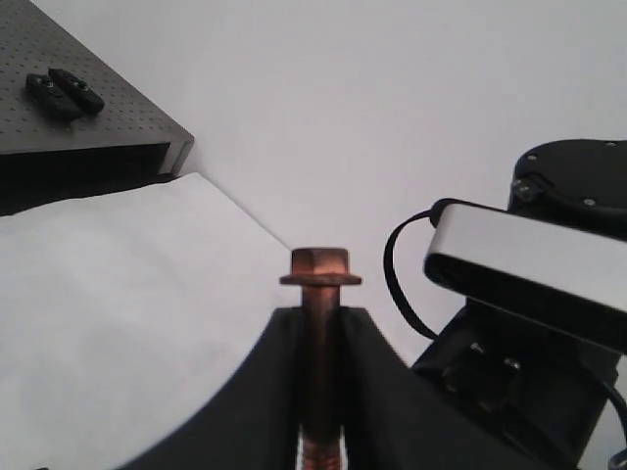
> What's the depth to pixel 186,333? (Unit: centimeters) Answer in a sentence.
The z-distance from the camera to pixel 186,333 is 59.3 centimeters.
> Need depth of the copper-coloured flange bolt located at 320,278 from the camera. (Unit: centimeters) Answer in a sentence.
From where the picture was taken, the copper-coloured flange bolt located at 320,278 is about 10.9 centimeters away.
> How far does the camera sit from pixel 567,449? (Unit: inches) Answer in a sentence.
Relative to the camera, pixel 567,449 sits at a depth of 6.7 inches.
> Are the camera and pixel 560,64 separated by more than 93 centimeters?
nope
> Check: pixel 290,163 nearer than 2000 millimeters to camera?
yep
